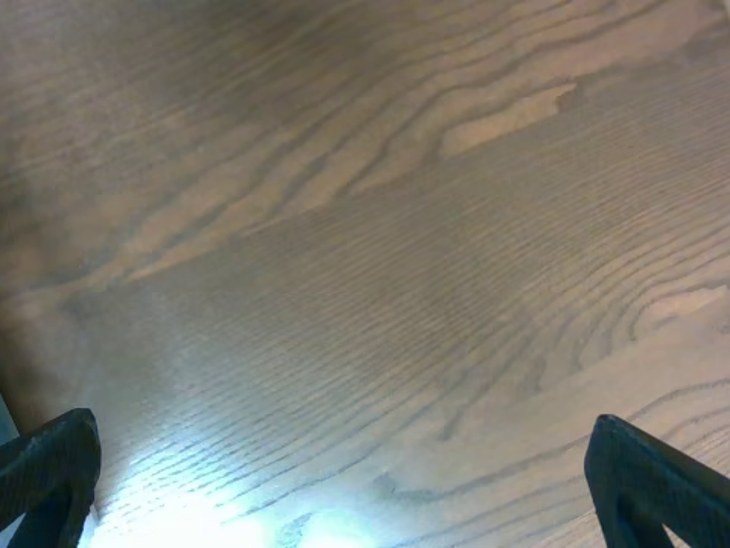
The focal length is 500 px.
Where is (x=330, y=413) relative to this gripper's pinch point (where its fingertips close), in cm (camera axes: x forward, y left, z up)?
(22.9, 1.8, -5.7)

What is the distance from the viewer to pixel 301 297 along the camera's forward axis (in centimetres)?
32.0

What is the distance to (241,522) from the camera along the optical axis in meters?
0.309

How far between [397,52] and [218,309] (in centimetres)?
21.2

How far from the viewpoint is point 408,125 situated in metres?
0.340

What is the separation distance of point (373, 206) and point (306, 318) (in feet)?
0.287

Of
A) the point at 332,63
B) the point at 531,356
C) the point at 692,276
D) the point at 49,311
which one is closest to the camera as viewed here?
the point at 49,311

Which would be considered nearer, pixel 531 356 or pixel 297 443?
pixel 297 443

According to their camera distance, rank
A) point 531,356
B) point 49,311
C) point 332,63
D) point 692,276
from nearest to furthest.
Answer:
point 49,311 < point 332,63 < point 531,356 < point 692,276

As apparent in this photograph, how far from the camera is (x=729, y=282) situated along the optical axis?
40.3cm

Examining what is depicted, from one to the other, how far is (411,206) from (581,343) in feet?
0.536

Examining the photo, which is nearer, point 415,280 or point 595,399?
point 415,280

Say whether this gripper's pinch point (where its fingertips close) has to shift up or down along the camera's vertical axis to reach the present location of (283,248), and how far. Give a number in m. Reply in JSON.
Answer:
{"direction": "up", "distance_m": 0.051}

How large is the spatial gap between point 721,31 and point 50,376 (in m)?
0.551

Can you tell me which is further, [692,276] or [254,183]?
[692,276]

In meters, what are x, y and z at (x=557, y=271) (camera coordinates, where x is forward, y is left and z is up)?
(0.366, -0.140, 0.002)

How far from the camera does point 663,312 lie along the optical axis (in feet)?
1.272

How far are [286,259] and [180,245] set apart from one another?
67 millimetres

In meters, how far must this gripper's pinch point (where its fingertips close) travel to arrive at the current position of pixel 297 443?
0.239

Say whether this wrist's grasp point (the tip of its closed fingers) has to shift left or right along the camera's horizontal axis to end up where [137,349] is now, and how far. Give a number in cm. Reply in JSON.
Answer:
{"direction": "left", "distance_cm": 13.5}

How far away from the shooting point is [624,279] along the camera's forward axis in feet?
1.245

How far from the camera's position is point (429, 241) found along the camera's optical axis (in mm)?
342

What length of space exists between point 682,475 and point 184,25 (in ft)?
1.110

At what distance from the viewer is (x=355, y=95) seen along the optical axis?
33.1 cm

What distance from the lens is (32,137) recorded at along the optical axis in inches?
11.15

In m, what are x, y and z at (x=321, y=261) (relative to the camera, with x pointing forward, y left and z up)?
(0.324, 0.029, 0.009)

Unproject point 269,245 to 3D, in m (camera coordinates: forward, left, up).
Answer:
(0.316, 0.062, 0.018)
